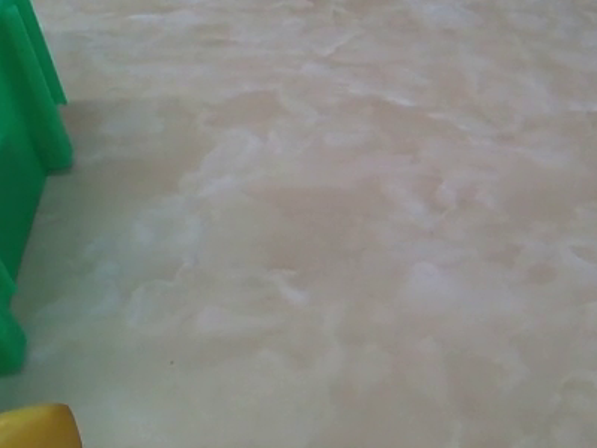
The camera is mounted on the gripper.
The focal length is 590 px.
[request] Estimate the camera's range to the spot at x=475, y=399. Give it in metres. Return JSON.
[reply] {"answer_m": 0.176}
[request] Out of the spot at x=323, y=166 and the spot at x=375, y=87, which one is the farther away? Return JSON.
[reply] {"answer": "spot at x=375, y=87"}
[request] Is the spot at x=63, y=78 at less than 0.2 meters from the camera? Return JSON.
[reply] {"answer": false}
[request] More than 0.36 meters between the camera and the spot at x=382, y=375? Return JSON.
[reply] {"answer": false}
